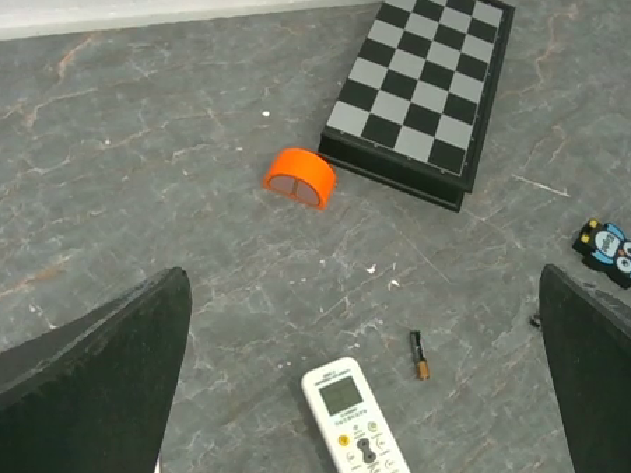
### Quick check: fingertips to the white remote seen at (358, 438), along the approach axis, how far?
Options: 2.8 inches | 5.7 inches | 8.1 inches | 4.0 inches
2.8 inches

